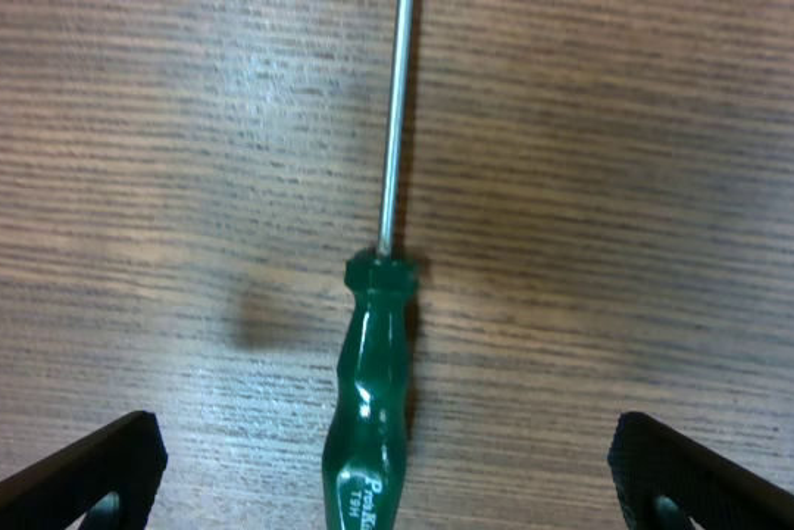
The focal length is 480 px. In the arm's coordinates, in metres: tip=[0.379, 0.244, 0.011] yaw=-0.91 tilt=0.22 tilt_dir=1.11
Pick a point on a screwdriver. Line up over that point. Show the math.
Screwdriver: at (365, 446)
Going straight down, the gripper lands at: (389, 416)
Gap right in the picture ≈ -0.005 m
Gap up in the picture ≈ -0.006 m
Picture right, in the arm's axes = (cos(yaw), sin(yaw)) = (cos(-0.91), sin(-0.91)) = (0.614, -0.790)
Picture up, in the arm's axes = (-sin(yaw), cos(yaw)) = (0.790, 0.614)
Move = gap right · picture right + gap up · picture up = -0.005 · (0.614, -0.790) + (-0.006) · (0.790, 0.614) = (-0.008, 0.000) m
Target = tip + move = (0.379, 0.244) + (-0.008, 0.000) = (0.371, 0.244) m
Distance to move = √((-0.008)² + 0.000²) = 0.008 m
Lined up before the move (within 0.02 m)? 0.008 < 0.02, so yes
